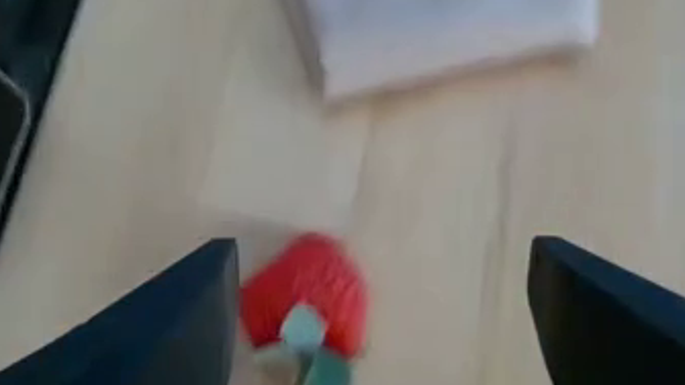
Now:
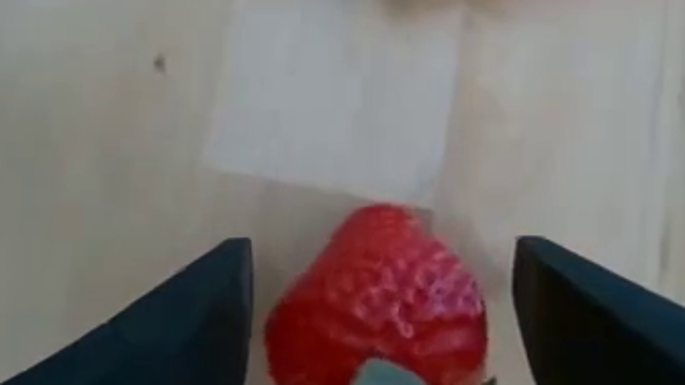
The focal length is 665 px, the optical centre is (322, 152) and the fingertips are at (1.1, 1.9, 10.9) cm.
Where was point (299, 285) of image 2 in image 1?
[257, 276]
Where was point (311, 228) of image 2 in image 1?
[266, 244]
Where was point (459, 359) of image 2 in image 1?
[345, 325]
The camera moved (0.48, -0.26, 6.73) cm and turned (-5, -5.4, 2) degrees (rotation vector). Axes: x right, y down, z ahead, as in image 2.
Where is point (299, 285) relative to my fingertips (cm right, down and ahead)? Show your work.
Match in image 1: (257, 276)
Lens distortion: small
Without the rotation = (257, 276) rotated by (5, 5.4, -2) degrees = (324, 217)
Disparity in y = 217 - 285 = -68 px
Pixels from centre = 217 - 152 = 65 px
Depth = (focal length * move down - pixels from centre * move ahead) / disparity = (665 * (-0.26) - 65 * 6.73) / (-68) = (-172.9 - 437.45) / (-68) = -610.35 / (-68) = 9.0 cm
Right of the camera = (x - centre x) * depth / focal length = (299 - 322) * 9.0 / 665 = -0.3 cm
Down from the camera = (y - centre y) * depth / focal length = (285 - 152) * 9.0 / 665 = 1.8 cm
From the fingertips = (right, down, depth) - fingertips = (-0.3, 1.8, 9.0) - (1.1, 1.9, 10.9) = (-1.4, -0.1, -1.9) cm
Would the fingertips close on that exact spot? yes
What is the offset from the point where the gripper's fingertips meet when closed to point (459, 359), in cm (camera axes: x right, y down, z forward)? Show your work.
Match in image 1: (345, 325)
Lens distortion: small
Without the rotation = (345, 325) rotated by (5, 5.4, -2) degrees = (412, 263)
Disparity in y = 263 - 359 = -96 px
Pixels from centre = 263 - 152 = 111 px
Depth = (focal length * move down - pixels from centre * move ahead) / disparity = (665 * (-0.26) - 111 * 6.73) / (-96) = (-172.9 - 747.03) / (-96) = -919.93 / (-96) = 9.6 cm
Right of the camera = (x - centre x) * depth / focal length = (459 - 322) * 9.6 / 665 = 2.0 cm
Down from the camera = (y - centre y) * depth / focal length = (359 - 152) * 9.6 / 665 = 3.0 cm
From the fingertips = (right, down, depth) - fingertips = (2.0, 3.0, 9.6) - (1.1, 1.9, 10.9) = (0.9, 1.1, -1.3) cm
Would the fingertips close on that exact spot? yes
